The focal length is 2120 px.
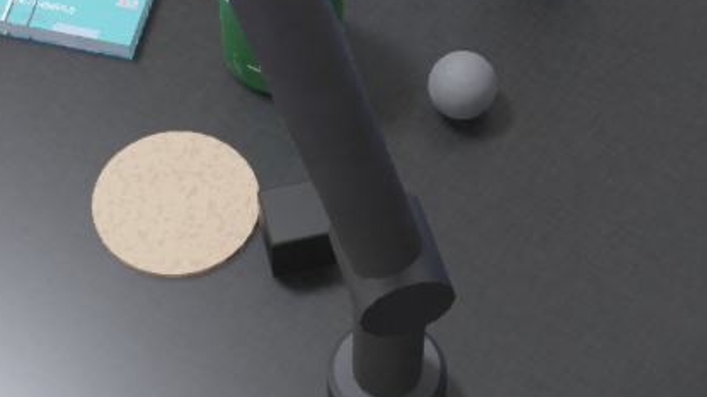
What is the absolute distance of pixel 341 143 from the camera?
0.96 metres

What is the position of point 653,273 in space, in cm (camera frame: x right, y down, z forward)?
(18.0, 4.5, 128.7)

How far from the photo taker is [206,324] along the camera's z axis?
49.85 inches

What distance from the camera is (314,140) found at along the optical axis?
0.96m

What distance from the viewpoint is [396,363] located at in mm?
1166

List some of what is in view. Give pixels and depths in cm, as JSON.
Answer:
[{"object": "ball", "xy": [462, 86], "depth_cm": 131.1}, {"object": "block", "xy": [295, 229], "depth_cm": 125.5}]

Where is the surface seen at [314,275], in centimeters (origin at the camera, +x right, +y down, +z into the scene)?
(-2.4, 4.6, 128.4)

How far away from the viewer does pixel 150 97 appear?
1.35 meters

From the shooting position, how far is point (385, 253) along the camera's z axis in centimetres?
105.9

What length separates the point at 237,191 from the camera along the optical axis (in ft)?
4.30

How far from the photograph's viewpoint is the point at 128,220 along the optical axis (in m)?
1.30
